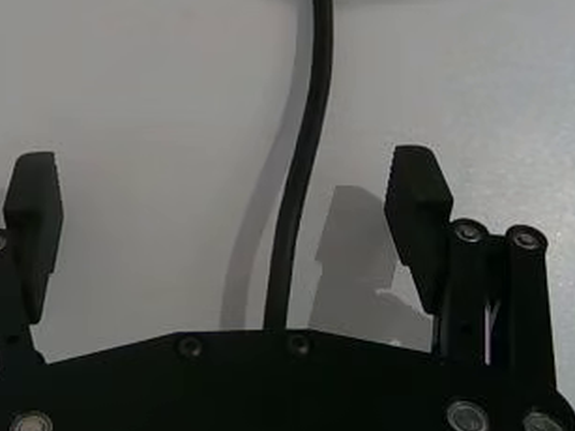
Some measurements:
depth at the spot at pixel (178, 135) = 0.19m.
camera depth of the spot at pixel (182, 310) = 0.19m.
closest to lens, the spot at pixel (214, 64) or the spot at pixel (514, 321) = The spot at pixel (514, 321).
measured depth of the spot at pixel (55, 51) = 0.19m.
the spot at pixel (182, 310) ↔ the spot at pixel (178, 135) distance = 0.05m.
